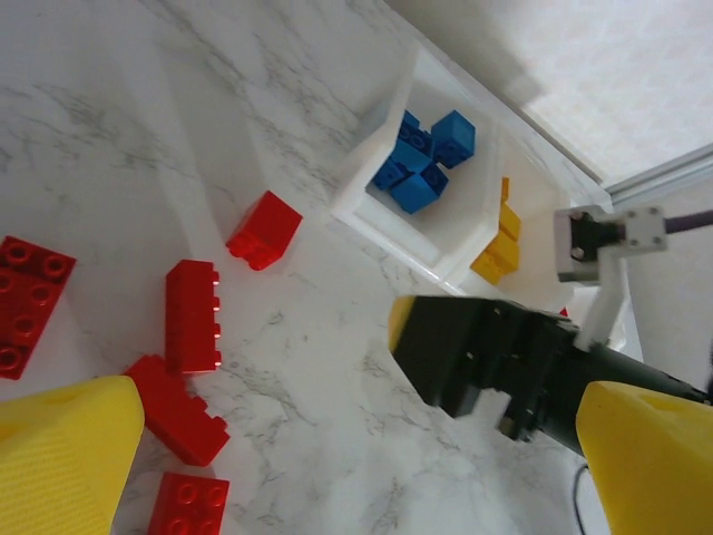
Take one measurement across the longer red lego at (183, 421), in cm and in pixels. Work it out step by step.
Real size ≈ 6.3 cm
Endpoints: (130, 368), (215, 453)
Apparent size = √((215 - 130)² + (453 - 368)²) = 120 px
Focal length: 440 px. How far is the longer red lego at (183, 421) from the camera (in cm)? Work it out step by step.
Distance = focal length · real size / apparent size = 440 · 6.3 / 120 = 23.1 cm
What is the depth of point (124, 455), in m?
0.088
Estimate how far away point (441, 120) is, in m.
0.426
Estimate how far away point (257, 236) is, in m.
0.281
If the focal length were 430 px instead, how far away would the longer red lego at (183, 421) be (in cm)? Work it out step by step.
Distance = focal length · real size / apparent size = 430 · 6.3 / 120 = 22.6 cm
